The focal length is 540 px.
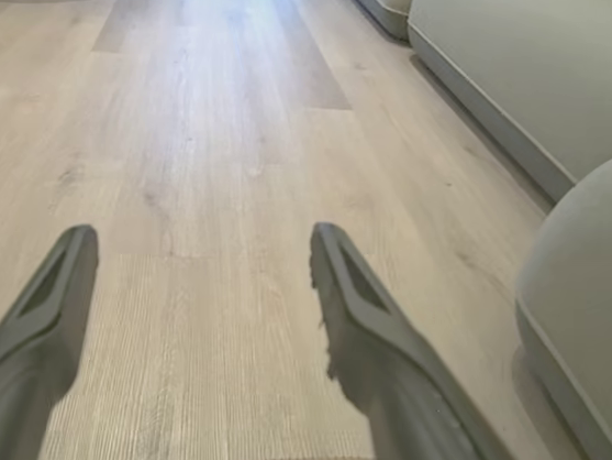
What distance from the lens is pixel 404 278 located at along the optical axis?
0.915 metres

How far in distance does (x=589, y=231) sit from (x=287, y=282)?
415 millimetres

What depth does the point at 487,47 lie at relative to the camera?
1.320 metres

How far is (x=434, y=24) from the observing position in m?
1.565

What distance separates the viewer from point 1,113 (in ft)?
3.694

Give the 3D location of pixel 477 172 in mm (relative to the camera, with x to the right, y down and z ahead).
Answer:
(369, -131, 1244)

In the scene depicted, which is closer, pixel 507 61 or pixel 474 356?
pixel 474 356

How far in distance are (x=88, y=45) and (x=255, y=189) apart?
0.881 metres

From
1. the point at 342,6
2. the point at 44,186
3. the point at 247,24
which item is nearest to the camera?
the point at 44,186

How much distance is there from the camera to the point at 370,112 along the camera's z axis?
1429 millimetres

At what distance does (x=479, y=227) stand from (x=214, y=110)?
657 millimetres

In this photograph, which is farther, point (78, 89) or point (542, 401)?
point (78, 89)

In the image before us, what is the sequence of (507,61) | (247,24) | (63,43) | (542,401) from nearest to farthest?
1. (542,401)
2. (507,61)
3. (63,43)
4. (247,24)

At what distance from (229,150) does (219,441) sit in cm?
67.4

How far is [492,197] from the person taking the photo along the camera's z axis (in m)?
1.169

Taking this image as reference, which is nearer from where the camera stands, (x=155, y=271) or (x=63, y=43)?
(x=155, y=271)

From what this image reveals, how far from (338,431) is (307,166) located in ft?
1.998

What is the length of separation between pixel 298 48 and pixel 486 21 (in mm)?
624

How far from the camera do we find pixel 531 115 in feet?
3.765

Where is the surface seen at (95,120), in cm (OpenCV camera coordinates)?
(-48.8, -25.2, 116.8)

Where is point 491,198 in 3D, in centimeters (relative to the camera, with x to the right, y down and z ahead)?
(37.3, -6.8, 116.9)

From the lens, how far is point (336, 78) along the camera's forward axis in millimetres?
1576

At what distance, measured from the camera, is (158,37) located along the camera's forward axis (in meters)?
1.655
